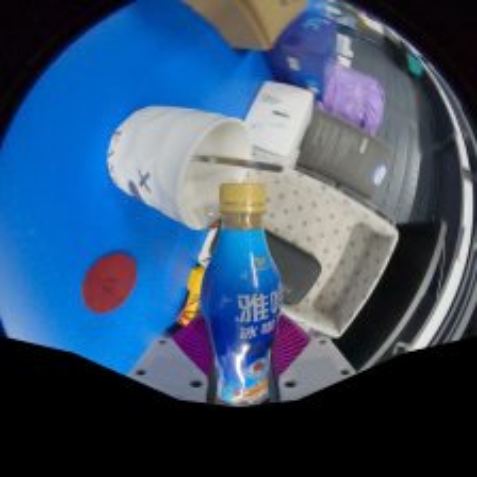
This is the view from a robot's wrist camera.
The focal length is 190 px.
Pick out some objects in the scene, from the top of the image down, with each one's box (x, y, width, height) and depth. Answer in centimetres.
- white box: [245, 81, 68, 87]; 26.0 cm
- white paper cup: [109, 106, 142, 124]; 9.0 cm
- cardboard box: [298, 109, 94, 91]; 31.2 cm
- polka dot storage box: [245, 168, 153, 171]; 36.0 cm
- red round coaster: [83, 253, 53, 60]; 17.6 cm

